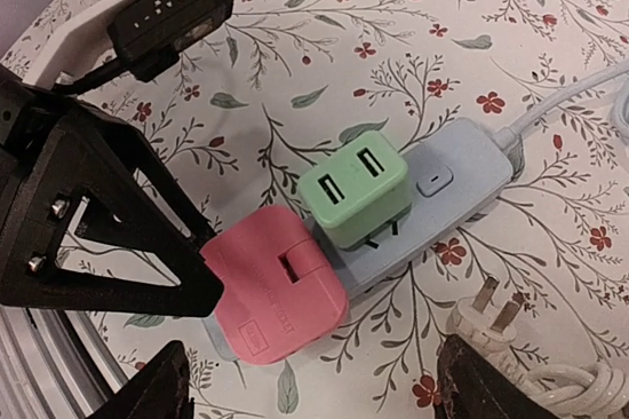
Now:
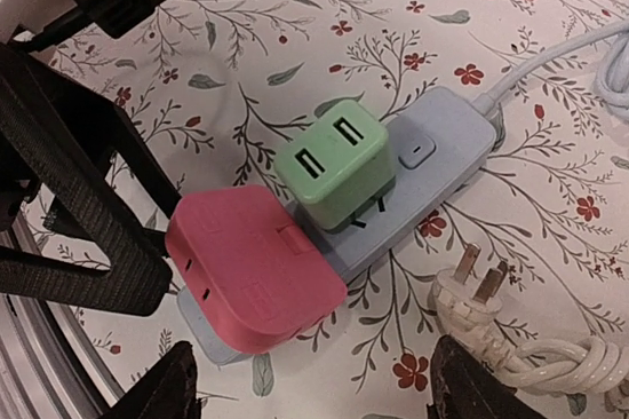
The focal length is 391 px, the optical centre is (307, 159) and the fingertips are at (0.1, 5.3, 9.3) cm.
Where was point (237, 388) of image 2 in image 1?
[263, 406]
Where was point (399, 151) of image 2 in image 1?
[417, 179]
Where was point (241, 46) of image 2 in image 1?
[264, 65]
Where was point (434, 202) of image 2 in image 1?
[448, 228]
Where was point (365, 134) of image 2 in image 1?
[386, 167]
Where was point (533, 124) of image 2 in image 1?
[551, 154]
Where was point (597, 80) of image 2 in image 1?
[614, 111]
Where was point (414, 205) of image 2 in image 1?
[428, 230]
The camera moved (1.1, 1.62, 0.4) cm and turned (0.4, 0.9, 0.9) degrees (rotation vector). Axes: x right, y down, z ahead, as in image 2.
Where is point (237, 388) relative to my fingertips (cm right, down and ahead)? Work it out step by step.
Same point in image 1: (263, 406)
Lens distortion: too large to triangulate
Estimated depth ≈ 17.4 cm
Right of the camera ≈ -3.6 cm
Down from the camera ≈ 11.7 cm
Offset = (right, down, depth) - fingertips = (-3.6, 11.7, 17.4) - (0.1, 5.3, 9.3) = (-3.7, 6.4, 8.1) cm
Would closing now pinch that exact spot? no
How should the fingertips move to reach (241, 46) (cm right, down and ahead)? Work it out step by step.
Same point in image 1: (264, 65)
Lens distortion: too large to triangulate
Estimated depth ≈ 27.5 cm
Right of the camera ≈ -4.8 cm
Down from the camera ≈ -8.3 cm
Offset = (right, down, depth) - fingertips = (-4.8, -8.3, 27.5) - (0.1, 5.3, 9.3) = (-4.9, -13.6, 18.2) cm
Would closing now pinch that exact spot? no
